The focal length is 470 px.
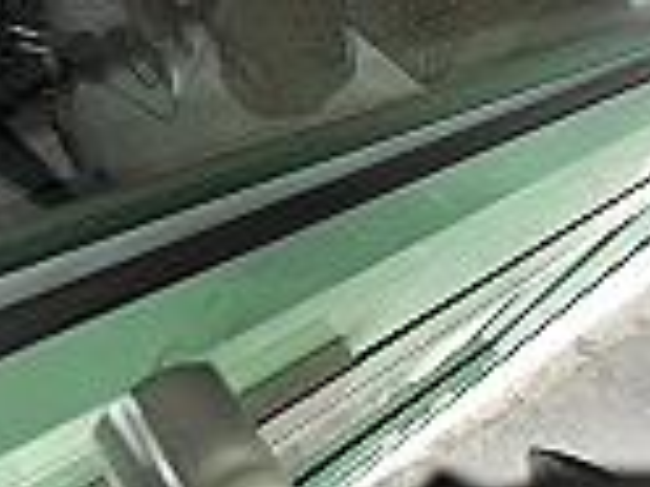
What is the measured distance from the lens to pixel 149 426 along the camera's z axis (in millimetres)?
101

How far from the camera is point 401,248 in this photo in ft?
0.513

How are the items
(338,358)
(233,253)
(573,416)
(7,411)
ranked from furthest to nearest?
(573,416)
(338,358)
(233,253)
(7,411)

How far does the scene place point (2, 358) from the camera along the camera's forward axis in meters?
0.111

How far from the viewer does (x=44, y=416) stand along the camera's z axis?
10.4 cm

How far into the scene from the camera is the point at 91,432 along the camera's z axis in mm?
119

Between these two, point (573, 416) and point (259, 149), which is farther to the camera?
point (573, 416)

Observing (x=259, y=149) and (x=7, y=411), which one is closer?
(x=7, y=411)

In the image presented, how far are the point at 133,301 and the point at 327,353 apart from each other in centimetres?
8.2

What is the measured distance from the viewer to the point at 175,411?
0.103 metres

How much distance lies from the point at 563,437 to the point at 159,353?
1510 mm

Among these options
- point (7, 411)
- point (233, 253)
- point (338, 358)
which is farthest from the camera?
point (338, 358)

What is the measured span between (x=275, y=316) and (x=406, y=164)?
7.4cm

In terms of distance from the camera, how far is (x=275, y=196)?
0.152m

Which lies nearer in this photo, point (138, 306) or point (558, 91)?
point (138, 306)

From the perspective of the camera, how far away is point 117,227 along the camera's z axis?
0.130m

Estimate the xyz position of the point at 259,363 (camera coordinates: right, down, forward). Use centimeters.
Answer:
(-2.2, 4.0, 15.6)

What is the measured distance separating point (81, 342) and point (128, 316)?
1.3cm

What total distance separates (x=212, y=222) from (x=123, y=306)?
0.115 feet

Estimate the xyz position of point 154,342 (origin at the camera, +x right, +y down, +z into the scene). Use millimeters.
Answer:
(-43, 25, 119)

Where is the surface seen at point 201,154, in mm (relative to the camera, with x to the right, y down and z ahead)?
(-40, -29, 152)

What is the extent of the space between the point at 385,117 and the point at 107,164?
9.4 centimetres

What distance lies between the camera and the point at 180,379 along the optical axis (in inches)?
4.27
